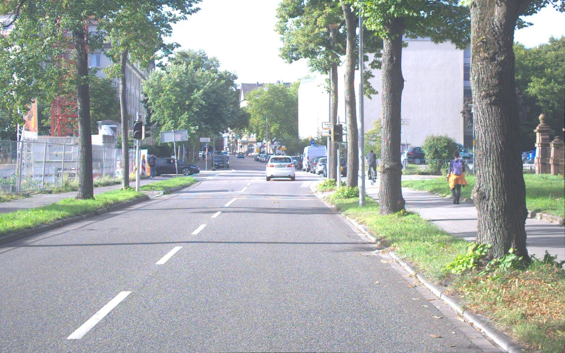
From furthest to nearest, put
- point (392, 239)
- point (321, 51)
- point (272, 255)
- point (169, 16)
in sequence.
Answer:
point (321, 51)
point (169, 16)
point (392, 239)
point (272, 255)

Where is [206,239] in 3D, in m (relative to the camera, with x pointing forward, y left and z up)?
(18.89, 1.39, -1.25)

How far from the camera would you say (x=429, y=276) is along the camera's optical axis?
492 inches

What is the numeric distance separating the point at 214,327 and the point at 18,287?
3.96 m

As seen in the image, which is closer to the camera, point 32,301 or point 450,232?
point 32,301

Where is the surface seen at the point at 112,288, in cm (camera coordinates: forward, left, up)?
(1172, 195, -134)

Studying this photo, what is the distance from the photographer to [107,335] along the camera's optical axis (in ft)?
28.4

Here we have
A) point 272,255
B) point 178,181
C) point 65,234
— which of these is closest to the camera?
point 272,255

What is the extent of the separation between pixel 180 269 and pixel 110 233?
764 cm

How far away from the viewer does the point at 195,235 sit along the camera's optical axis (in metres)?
19.7

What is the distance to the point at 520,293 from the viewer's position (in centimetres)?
1000

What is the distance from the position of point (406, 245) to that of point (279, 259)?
2.35m

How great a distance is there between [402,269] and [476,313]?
4.44 meters

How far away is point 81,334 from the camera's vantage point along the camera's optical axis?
8.66 m

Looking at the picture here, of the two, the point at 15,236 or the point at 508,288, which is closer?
the point at 508,288

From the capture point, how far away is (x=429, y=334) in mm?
8742

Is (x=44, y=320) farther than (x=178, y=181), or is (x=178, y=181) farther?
(x=178, y=181)

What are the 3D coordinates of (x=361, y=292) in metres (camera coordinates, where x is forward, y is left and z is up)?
(11.40, -0.91, -1.34)

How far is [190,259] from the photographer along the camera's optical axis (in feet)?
49.5

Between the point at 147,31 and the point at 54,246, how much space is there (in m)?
16.5

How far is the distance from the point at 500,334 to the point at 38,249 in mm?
10746

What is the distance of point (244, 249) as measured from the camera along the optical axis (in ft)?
55.7

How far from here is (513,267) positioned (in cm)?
1094
